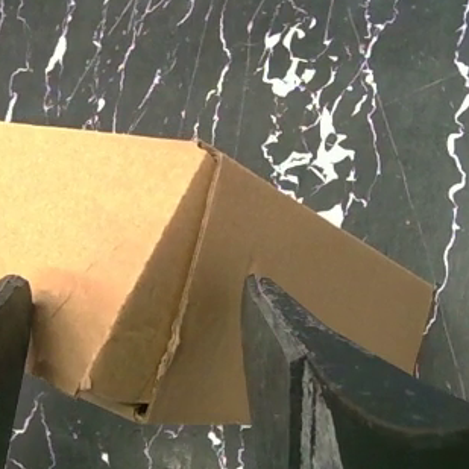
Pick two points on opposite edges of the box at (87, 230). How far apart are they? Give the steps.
Real size: about 5.4 cm
Edge pixels: (32, 347), (133, 136)
Size in pixels = sqrt((133 - 32)^2 + (347 - 136)^2) = 234 px
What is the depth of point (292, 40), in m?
0.360
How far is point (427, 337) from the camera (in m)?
0.280
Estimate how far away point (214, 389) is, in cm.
16.3
